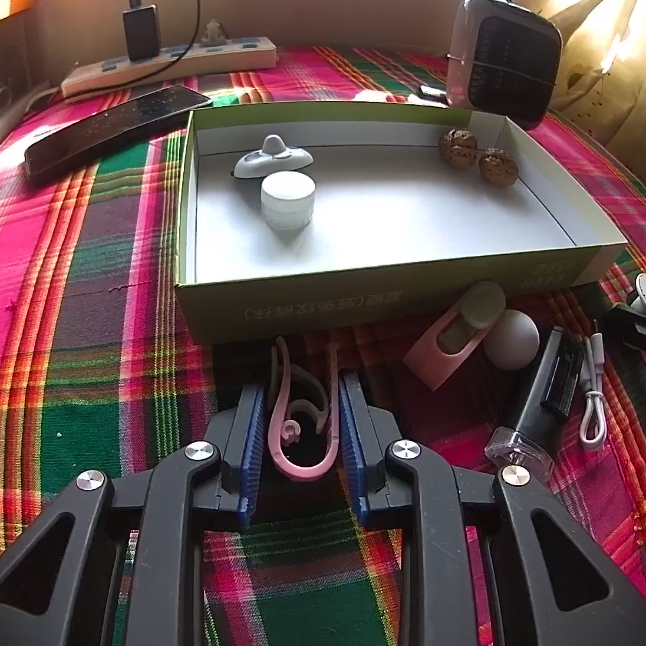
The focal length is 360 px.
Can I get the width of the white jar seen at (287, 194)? Somewhere near 2.5 centimeters.
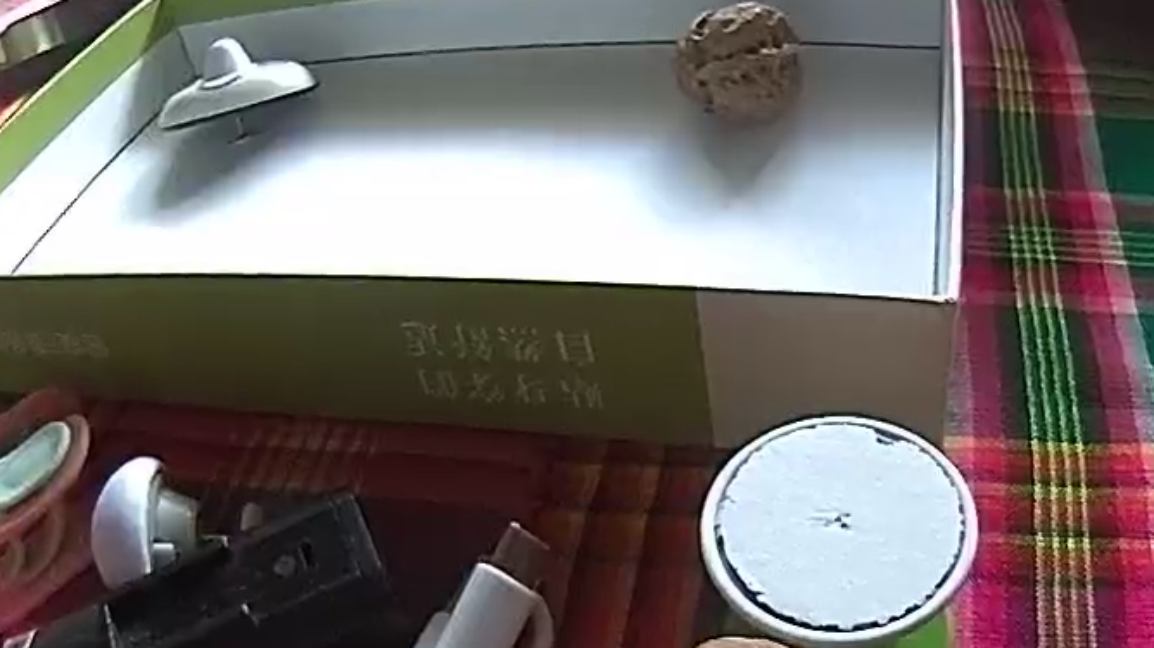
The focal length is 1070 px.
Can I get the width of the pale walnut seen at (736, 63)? Somewhere near 2.8 centimeters.
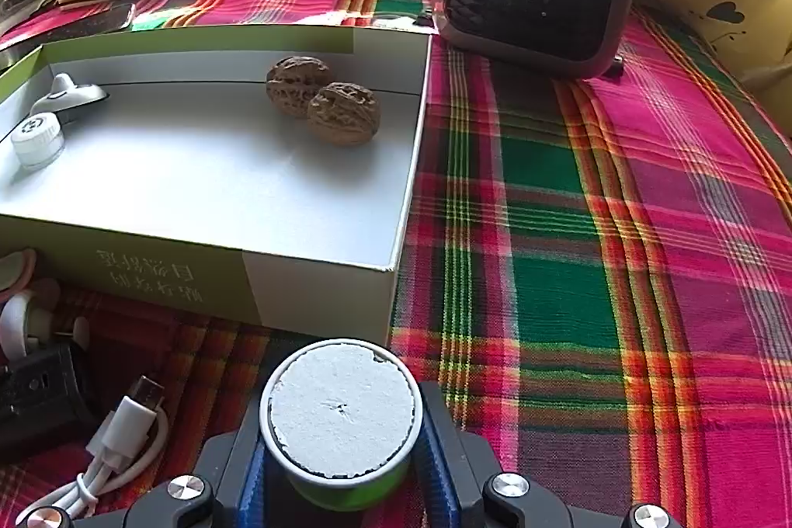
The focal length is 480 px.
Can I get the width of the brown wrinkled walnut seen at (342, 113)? Somewhere near 2.9 centimeters.
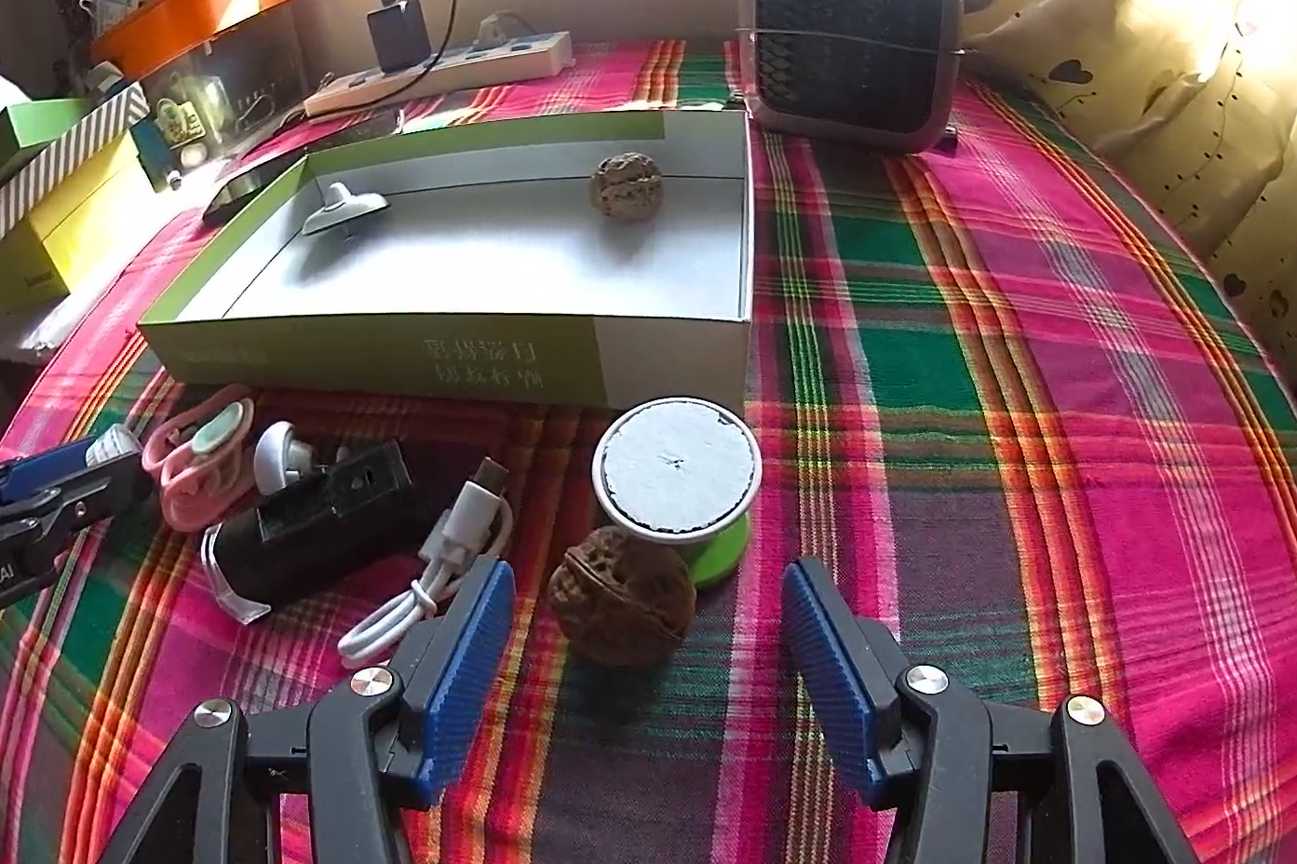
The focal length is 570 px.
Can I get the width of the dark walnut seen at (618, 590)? Somewhere near 2.9 centimeters.
